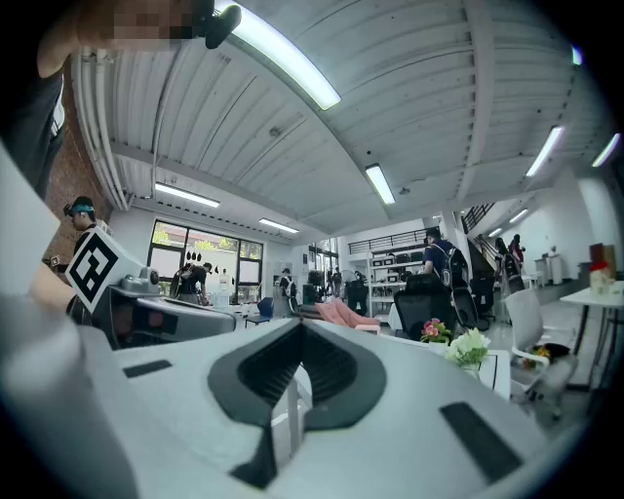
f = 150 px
**As seen in the photo, which lies farther from the camera: the spot at column 239, row 284 or the spot at column 413, row 170?**
The spot at column 239, row 284

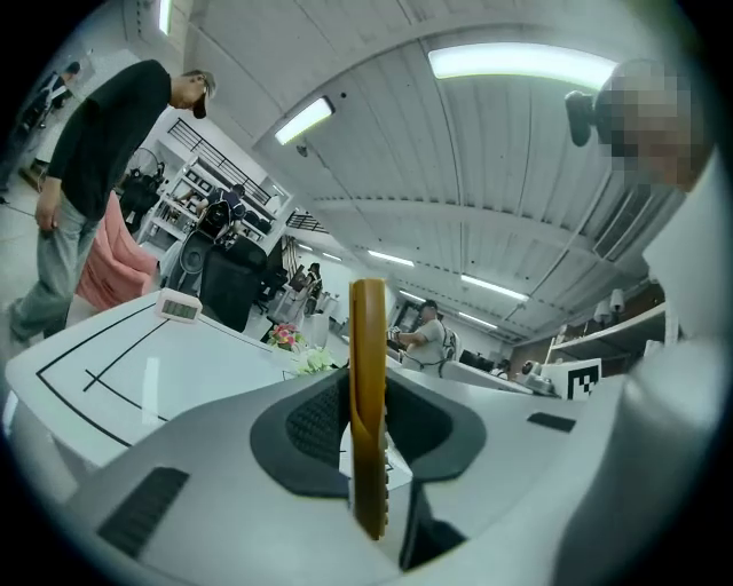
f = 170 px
**As seen in the photo, which lies farther from the camera: the spot at column 231, row 378 or the spot at column 426, row 240?**
The spot at column 426, row 240

